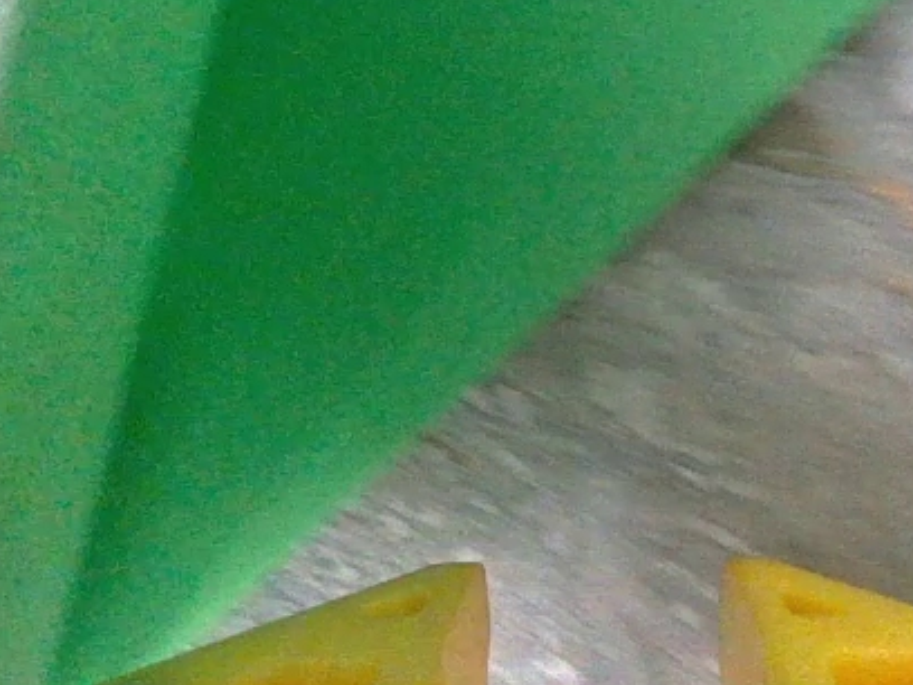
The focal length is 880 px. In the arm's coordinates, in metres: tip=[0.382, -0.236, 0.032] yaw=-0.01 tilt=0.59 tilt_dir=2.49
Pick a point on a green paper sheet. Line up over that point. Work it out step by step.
Green paper sheet: pixel (419, 122)
Where the gripper would land: (645, 567)
Error right in the picture ≈ -0.029 m
Error up in the picture ≈ 0.052 m
Picture right, in the arm's axes = (cos(yaw), sin(yaw)) = (cos(-0.01), sin(-0.01)) = (1.000, -0.010)
Picture up, in the arm's axes = (-sin(yaw), cos(yaw)) = (0.010, 1.000)
Move = error right · picture right + error up · picture up = -0.029 · (1.000, -0.010) + 0.052 · (0.010, 1.000) = (-0.028, 0.052) m
Goal = tip + move = (0.382, -0.236) + (-0.028, 0.052) = (0.354, -0.184) m
Distance to move = √((-0.028)² + 0.052²) = 0.059 m
Already lined up (within 0.02 m)? 0.059 ≥ 0.02, so no
